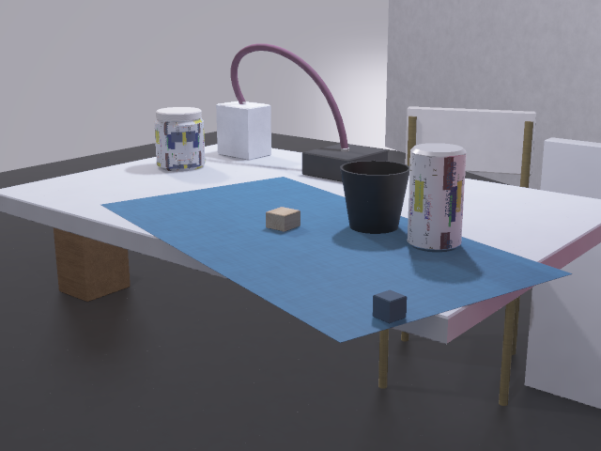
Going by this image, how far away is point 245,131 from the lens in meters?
1.497

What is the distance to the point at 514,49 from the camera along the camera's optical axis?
201.25 inches

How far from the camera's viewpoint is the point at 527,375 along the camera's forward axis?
8.636 feet

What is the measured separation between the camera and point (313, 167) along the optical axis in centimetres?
137.3

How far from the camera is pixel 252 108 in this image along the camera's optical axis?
1490 millimetres

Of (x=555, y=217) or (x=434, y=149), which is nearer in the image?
(x=434, y=149)

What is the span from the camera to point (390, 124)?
21.218 ft

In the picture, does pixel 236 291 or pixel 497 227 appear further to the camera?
pixel 236 291

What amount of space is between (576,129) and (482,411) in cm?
272.1

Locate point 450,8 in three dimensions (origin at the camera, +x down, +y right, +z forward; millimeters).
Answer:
(-1484, 1027, 5616)

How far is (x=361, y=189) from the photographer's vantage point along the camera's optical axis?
103.7cm

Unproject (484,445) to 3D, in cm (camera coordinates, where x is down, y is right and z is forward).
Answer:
(62.0, 51.7, 230.5)

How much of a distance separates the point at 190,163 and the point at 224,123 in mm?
148

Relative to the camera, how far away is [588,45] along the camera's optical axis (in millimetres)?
4580

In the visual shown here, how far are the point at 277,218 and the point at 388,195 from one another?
0.484 ft

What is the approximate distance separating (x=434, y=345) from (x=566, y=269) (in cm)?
65.2

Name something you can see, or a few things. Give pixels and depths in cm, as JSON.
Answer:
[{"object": "jar", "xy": [179, 139], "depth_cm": 140.1}, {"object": "cup", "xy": [375, 194], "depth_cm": 103.5}]
